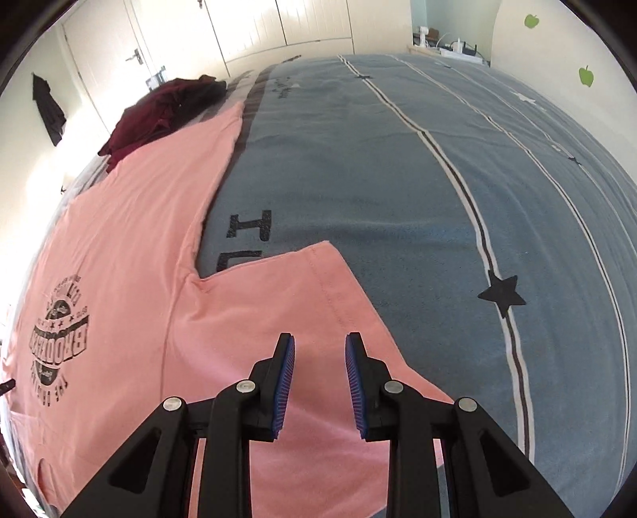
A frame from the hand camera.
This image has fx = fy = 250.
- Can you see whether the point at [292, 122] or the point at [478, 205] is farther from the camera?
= point at [292, 122]
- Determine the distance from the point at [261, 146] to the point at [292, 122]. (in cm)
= 7.7
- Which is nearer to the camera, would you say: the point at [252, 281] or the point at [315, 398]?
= point at [315, 398]
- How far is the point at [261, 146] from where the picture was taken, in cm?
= 27.7
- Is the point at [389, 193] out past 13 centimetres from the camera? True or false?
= True
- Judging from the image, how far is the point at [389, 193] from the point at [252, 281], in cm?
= 13.6
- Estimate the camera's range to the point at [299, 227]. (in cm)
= 19.0
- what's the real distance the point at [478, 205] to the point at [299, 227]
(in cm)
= 16.2
